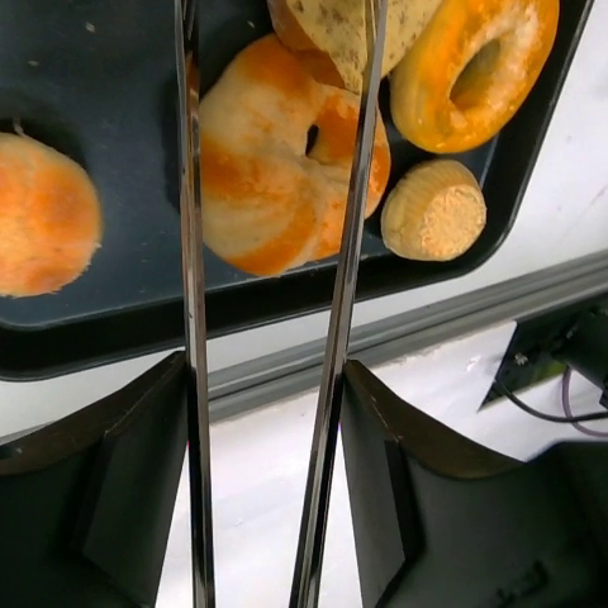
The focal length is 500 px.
**Question:** Which side of the small cake @ (433, 209) would I tap, left or right as seen in the image, to move it closer to the round bun @ (5, 214)?
**Answer:** right

**Question:** Turning the camera which way, left or right, would fail to move the seeded slice @ (404, 20) toward the centre of the frame?
**Answer:** left

**Question:** Moving rightward in the image from the round bun @ (5, 214), is the gripper heading away from or toward the small cake @ (433, 209)?
**Answer:** toward

